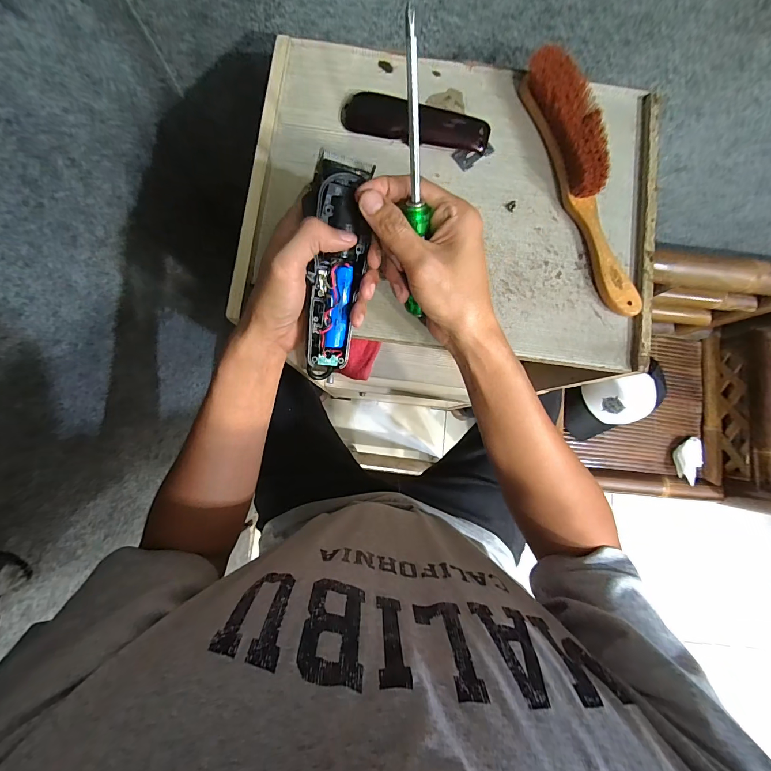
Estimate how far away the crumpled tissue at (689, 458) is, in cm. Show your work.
Edge pixels: (691, 436), (691, 486)
Real size across the view ~ 12.8 cm
Apparent size = 486 - 436 = 50 px
Focal length ~ 350 px
Depth = focal length * real size / apparent size = 350 * 12.8 / 50 = 89.6 cm
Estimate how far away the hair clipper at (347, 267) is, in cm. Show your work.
Edge pixels: (332, 154), (321, 380)
Real size across the view ~ 18.5 cm
Apparent size = sqrt((332 - 321)**2 + (380 - 154)**2) = 226 px
Depth = focal length * real size / apparent size = 350 * 18.5 / 226 = 28.7 cm
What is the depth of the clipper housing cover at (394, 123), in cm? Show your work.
Edge pixels: (342, 108), (489, 138)
Real size across the view ~ 14.9 cm
Apparent size = sqrt((489 - 342)**2 + (138 - 108)**2) = 150 px
Depth = focal length * real size / apparent size = 350 * 14.9 / 150 = 34.8 cm
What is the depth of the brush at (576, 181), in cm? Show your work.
Edge pixels: (539, 49), (642, 309)
Real size across the view ~ 27.2 cm
Apparent size = sqrt((642 - 539)**2 + (309 - 49)**2) = 280 px
Depth = focal length * real size / apparent size = 350 * 27.2 / 280 = 34.0 cm
